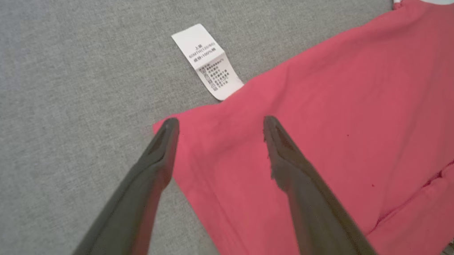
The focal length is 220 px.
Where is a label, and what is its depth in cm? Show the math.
Pixel: (207, 62)
Edges: (187, 29), (231, 94)
Span in the image = √((231 − 187)² + (94 − 29)²) = 78 px
Real span ≈ 6.0 cm
Depth = focal length × real span / span in the image = 220 × 6.0 / 78 = 16.9 cm
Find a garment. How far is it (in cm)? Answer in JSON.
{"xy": [336, 112], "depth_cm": 17.4}
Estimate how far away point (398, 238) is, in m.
0.168
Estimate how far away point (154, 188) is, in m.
0.073
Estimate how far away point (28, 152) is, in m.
0.130
